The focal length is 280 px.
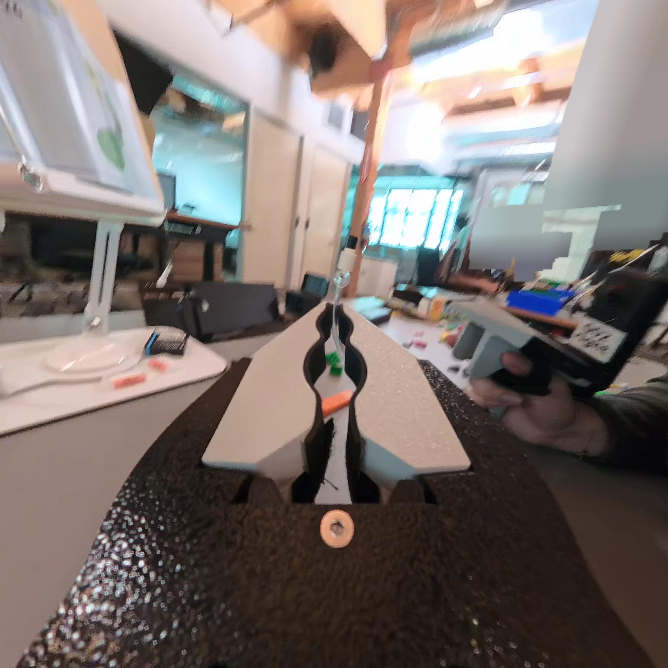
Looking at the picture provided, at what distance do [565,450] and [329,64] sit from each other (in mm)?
5211

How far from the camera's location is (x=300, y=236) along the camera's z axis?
4860 millimetres

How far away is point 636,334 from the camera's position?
0.24 m

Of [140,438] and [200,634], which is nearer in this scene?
[200,634]

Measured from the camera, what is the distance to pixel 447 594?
42 millimetres

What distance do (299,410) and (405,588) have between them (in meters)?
0.04

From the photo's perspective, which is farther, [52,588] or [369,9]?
[369,9]

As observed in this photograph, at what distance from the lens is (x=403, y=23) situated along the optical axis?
10.459 feet

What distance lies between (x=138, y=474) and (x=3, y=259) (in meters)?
3.51

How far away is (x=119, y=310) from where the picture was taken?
1.92 m

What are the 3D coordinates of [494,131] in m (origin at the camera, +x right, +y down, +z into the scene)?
(2.431, -3.069, 4.244)

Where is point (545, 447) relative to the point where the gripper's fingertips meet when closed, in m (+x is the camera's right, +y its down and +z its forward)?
(0.210, 0.128, 0.127)

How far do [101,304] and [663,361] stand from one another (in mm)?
4525

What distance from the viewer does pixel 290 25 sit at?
3572mm

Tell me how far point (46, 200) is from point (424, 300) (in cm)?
75.7

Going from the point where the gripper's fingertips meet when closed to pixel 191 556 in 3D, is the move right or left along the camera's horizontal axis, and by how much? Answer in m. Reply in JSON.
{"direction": "left", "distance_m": 0.024}

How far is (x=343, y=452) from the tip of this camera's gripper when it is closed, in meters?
0.13

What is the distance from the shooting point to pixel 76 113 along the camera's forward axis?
0.687ft

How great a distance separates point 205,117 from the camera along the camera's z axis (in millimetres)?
3358

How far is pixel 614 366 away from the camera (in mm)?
250

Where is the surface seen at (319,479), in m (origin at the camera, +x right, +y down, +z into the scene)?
(-0.010, 0.101, 0.195)

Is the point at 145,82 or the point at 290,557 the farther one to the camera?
the point at 145,82

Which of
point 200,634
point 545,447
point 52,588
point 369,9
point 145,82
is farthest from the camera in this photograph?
point 369,9

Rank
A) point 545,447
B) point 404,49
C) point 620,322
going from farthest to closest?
1. point 404,49
2. point 545,447
3. point 620,322

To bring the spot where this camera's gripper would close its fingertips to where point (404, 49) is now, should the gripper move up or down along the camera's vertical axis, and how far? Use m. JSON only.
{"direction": "up", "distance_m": 3.258}

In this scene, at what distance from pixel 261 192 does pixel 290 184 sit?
0.58 metres

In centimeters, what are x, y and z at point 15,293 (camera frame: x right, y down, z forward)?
(-251.5, -32.0, 221.3)
